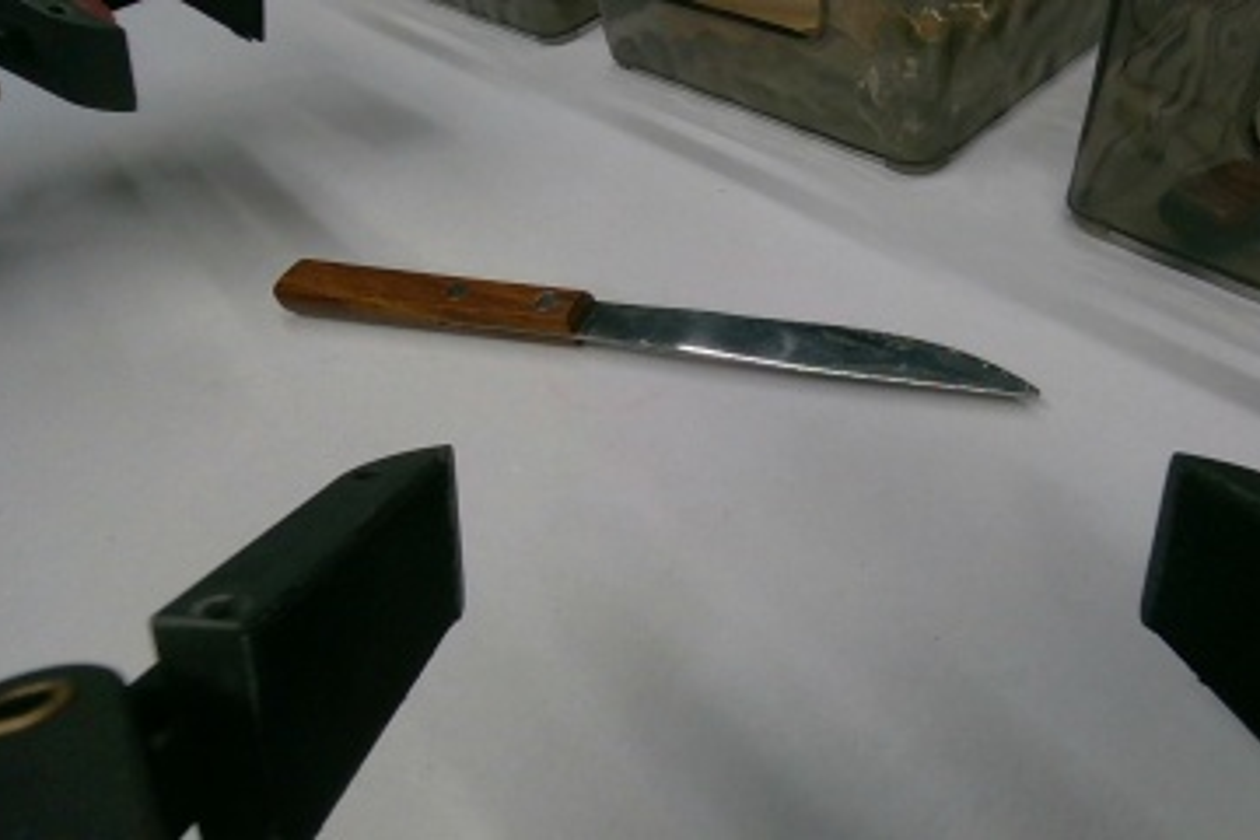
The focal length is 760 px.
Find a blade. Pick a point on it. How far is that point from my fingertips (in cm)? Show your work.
Where the fingertips would meet: at (783, 478), depth ≈ 11.2 cm
Blade: at (803, 348), depth ≈ 17.4 cm
Ahead = object depth - fingertip depth = 17.4 - 11.2 = 6.2 cm
Right of the fingertips ≈ 0.9 cm
Down from the fingertips ≈ -2.5 cm
Straight-line distance = sqrt(ahead^2 + right^2 + down^2) = sqrt(6.2^2 + 0.9^2 + (-2.5)^2) = 6.7 cm
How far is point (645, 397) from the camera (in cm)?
17.8
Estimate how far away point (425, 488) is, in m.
0.081
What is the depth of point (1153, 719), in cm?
11.7
